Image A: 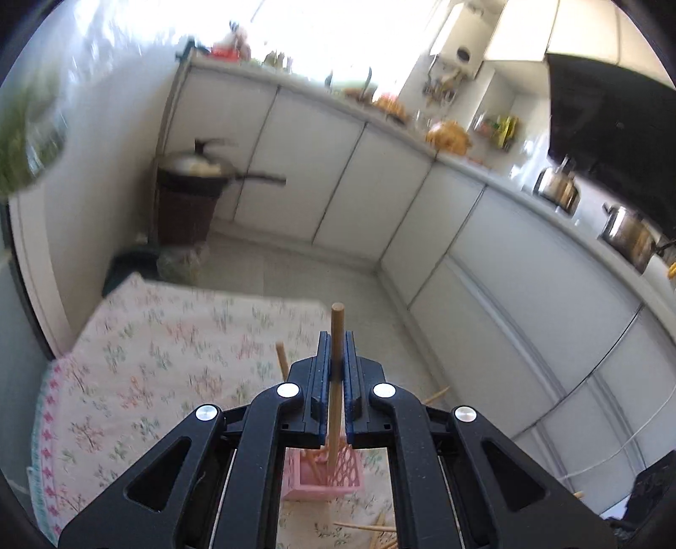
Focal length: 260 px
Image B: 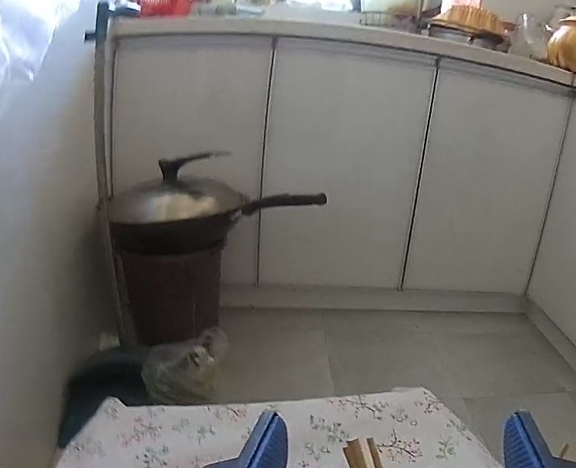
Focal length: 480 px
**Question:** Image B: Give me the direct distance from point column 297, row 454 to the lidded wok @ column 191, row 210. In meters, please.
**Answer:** Roughly 0.556 metres.

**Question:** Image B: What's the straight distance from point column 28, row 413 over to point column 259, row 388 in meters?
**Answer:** Best guess: 0.516 metres.

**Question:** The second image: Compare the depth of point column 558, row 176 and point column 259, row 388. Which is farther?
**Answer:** Probably point column 558, row 176.

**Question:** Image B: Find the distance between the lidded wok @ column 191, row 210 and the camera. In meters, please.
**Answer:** The camera is 0.927 metres from the lidded wok @ column 191, row 210.

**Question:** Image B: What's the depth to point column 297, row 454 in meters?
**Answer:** That's 0.497 metres.

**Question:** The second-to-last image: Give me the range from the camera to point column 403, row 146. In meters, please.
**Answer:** 1.081 metres from the camera.

